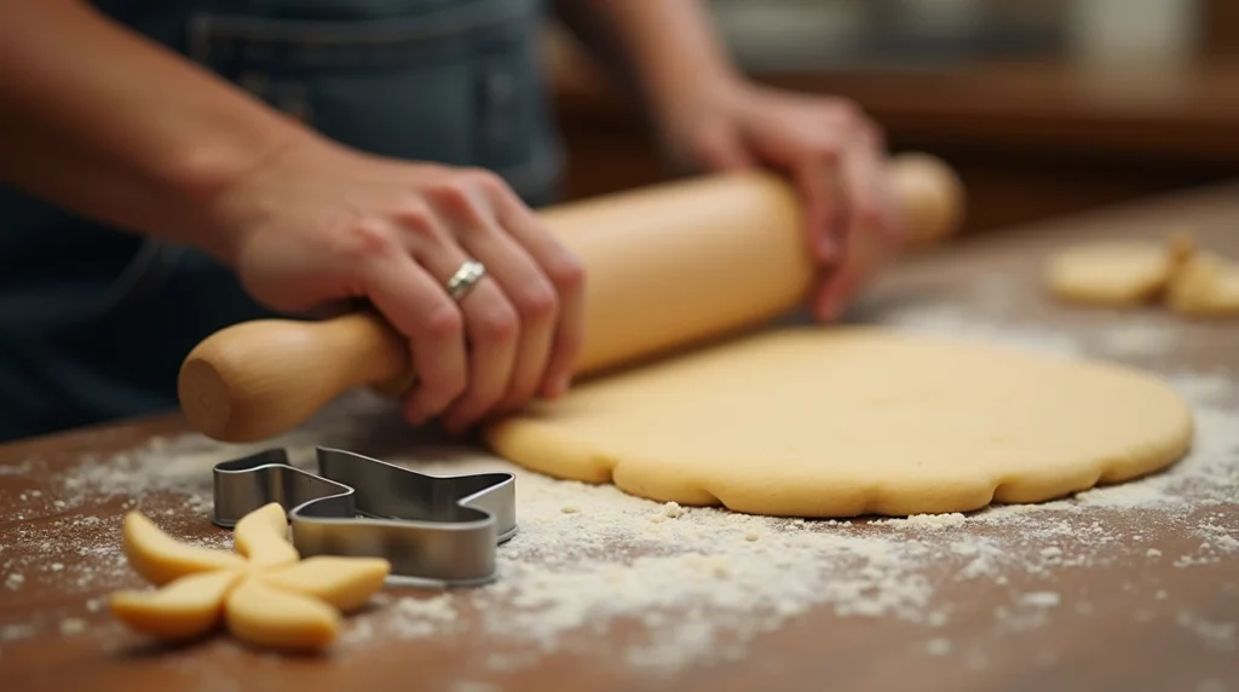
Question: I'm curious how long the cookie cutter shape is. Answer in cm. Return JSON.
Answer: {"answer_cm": 10.8}

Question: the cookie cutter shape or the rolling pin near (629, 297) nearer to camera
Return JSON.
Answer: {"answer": "cookie cutter shape"}

